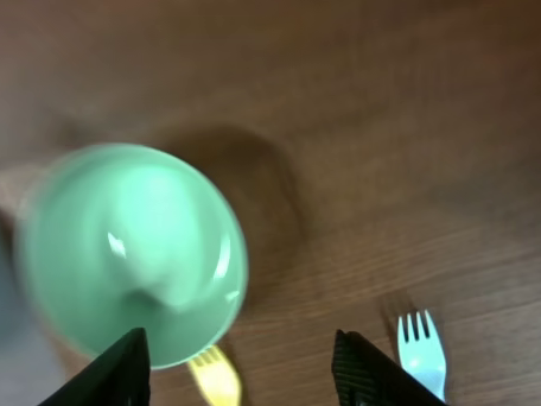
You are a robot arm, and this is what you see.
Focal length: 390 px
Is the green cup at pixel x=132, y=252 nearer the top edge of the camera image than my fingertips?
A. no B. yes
B

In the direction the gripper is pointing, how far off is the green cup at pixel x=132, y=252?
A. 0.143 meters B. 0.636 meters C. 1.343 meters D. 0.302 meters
A

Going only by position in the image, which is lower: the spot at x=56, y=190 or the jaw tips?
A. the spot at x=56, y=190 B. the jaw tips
B

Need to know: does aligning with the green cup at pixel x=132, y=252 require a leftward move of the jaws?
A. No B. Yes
B

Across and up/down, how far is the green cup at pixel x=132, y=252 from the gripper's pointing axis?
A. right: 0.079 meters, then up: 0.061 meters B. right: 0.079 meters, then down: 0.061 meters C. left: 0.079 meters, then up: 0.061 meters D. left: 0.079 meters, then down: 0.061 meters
D

